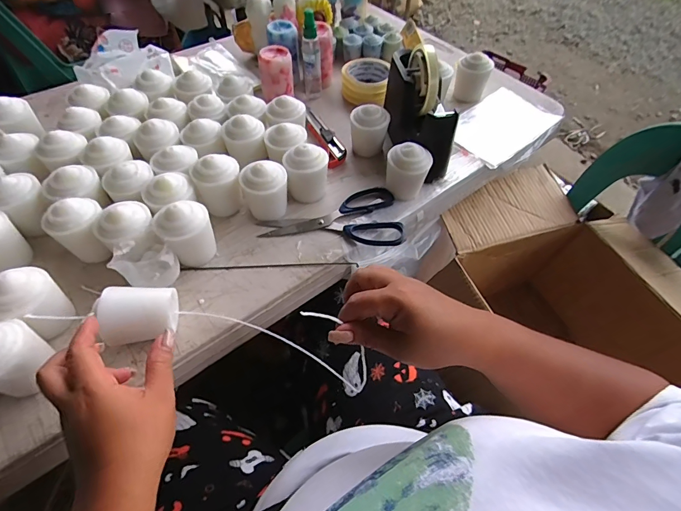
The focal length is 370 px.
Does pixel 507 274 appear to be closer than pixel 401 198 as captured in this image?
No

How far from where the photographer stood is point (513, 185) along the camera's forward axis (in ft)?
2.226

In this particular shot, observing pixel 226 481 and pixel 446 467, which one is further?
pixel 226 481

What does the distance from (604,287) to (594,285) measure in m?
0.020

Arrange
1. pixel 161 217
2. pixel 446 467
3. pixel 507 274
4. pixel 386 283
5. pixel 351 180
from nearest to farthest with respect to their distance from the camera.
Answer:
pixel 446 467 → pixel 386 283 → pixel 161 217 → pixel 351 180 → pixel 507 274

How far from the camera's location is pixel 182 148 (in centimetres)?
48.3

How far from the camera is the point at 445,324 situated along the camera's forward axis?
0.284 metres

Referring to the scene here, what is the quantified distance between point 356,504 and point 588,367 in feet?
0.772

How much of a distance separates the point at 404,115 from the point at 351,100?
16.4 centimetres

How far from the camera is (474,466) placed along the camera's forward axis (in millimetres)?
228

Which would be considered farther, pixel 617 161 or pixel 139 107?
pixel 617 161

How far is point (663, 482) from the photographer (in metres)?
0.194

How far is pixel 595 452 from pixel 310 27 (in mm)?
626

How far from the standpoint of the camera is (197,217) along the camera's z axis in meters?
0.407

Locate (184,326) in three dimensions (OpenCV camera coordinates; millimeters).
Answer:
(-167, 75, 400)

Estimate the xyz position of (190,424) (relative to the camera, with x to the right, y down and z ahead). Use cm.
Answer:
(-20.5, 23.1, 51.0)

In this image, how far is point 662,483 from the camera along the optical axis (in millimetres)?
194

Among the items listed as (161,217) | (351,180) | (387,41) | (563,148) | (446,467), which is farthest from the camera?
(563,148)

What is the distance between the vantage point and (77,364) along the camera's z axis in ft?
0.890

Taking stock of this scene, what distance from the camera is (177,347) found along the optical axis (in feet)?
1.267

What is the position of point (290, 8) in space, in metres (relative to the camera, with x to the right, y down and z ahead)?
(-0.091, -0.448, 0.678)

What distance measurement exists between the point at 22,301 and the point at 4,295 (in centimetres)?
1.8

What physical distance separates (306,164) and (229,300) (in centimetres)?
18.8
